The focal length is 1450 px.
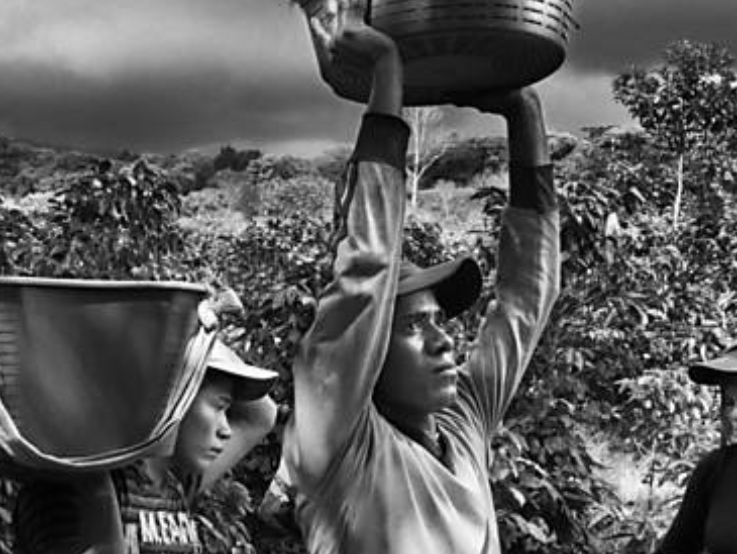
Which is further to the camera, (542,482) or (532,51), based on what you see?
(542,482)

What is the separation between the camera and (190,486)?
3.01 m

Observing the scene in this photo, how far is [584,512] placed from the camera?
8.26m

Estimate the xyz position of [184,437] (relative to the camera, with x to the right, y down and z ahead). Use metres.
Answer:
(-0.36, 0.32, 2.84)

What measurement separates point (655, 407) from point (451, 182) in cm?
2103

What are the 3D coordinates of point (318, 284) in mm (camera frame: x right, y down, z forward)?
(-294, 44, 8425)

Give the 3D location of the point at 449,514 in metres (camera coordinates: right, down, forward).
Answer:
(0.14, 0.43, 2.59)

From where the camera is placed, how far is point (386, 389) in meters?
2.67

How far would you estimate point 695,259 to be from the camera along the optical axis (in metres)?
9.84

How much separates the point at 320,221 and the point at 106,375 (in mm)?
7310

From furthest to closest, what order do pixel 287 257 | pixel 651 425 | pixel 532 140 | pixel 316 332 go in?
pixel 287 257 > pixel 651 425 > pixel 532 140 > pixel 316 332

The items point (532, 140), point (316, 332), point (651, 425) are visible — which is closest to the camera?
point (316, 332)

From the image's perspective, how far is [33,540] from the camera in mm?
2650

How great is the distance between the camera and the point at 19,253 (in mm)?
8399

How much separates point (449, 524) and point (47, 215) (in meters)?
6.46

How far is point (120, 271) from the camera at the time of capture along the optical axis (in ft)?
27.4

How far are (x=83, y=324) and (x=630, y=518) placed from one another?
6.08m

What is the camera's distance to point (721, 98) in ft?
60.1

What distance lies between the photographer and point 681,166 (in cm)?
1703

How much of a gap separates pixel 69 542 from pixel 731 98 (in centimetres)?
1678

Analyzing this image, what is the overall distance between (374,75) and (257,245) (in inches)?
294

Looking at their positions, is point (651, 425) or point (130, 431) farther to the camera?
point (651, 425)

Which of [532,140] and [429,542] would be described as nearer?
[429,542]
